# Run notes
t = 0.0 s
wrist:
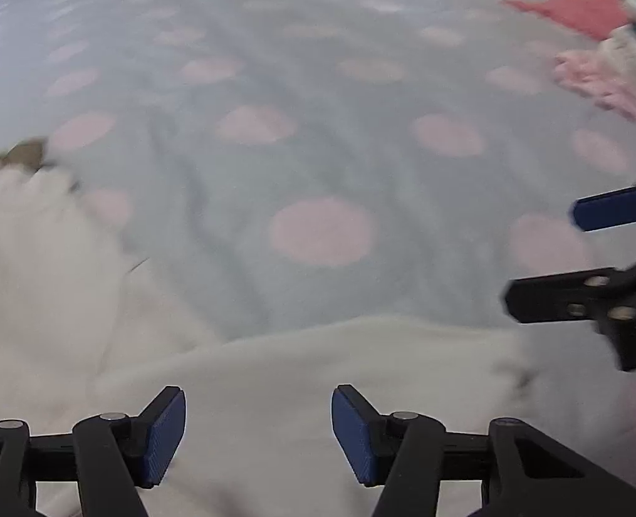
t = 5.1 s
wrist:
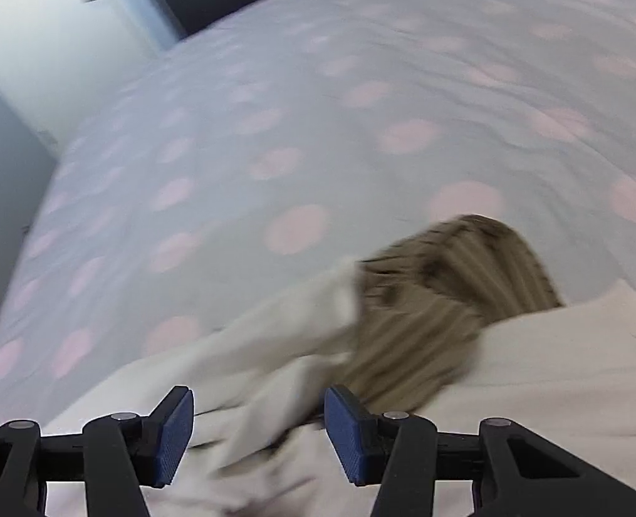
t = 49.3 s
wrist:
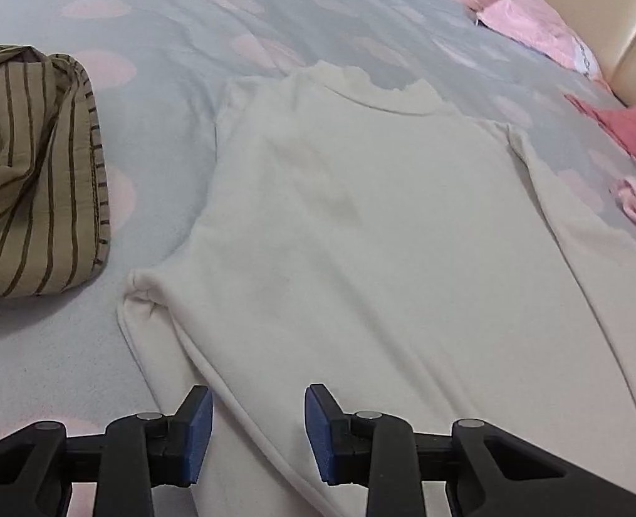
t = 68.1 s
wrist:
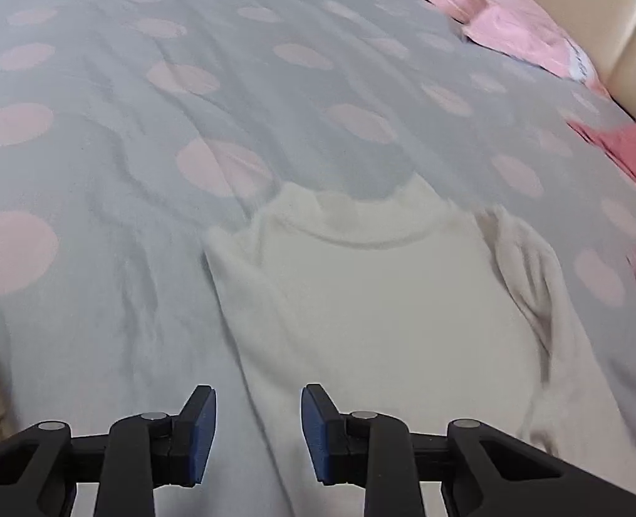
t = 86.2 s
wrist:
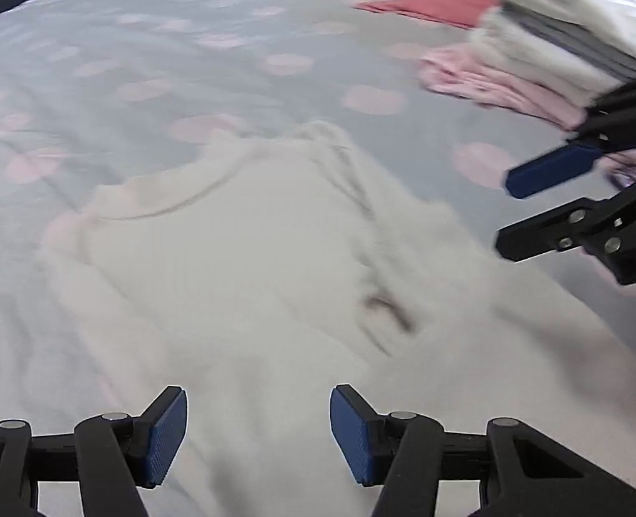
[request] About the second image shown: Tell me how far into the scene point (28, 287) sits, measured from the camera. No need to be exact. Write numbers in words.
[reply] Seven hundred eight millimetres.
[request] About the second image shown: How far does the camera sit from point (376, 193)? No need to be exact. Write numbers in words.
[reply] Five hundred three millimetres.
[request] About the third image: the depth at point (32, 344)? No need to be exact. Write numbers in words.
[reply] One hundred sixty-seven millimetres.
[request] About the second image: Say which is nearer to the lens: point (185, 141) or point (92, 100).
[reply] Point (185, 141).
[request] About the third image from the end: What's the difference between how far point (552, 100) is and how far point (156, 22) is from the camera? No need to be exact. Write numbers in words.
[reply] Two hundred ninety millimetres.
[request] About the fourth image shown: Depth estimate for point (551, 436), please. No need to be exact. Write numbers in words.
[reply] Two hundred sixty-three millimetres.
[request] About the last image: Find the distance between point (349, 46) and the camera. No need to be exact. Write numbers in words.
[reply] Six hundred eleven millimetres.
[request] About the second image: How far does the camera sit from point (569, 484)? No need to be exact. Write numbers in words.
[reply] Sixty-seven millimetres.
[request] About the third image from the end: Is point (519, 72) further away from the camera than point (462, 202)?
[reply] Yes.
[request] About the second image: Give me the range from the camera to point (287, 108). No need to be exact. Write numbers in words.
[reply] Seven hundred twenty-eight millimetres.
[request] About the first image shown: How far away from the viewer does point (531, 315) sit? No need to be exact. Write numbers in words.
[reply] One hundred seventy-eight millimetres.
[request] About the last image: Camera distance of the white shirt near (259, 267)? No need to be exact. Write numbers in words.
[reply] Three hundred nine millimetres.
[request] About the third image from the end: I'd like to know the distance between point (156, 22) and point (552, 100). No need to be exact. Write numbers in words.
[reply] Six hundred twenty-five millimetres.
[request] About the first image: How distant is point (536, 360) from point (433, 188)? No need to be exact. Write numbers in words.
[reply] One hundred sixty-three millimetres.
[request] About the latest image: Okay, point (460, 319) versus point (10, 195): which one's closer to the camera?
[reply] Point (460, 319).
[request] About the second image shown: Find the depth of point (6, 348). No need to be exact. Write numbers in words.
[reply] Six hundred thirteen millimetres.
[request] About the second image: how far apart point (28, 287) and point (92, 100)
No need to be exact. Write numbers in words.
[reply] Two thousand twenty-four millimetres.
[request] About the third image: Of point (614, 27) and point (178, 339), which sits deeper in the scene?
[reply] Point (614, 27).
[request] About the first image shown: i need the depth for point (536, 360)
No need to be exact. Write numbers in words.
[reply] Two hundred sixty-six millimetres.
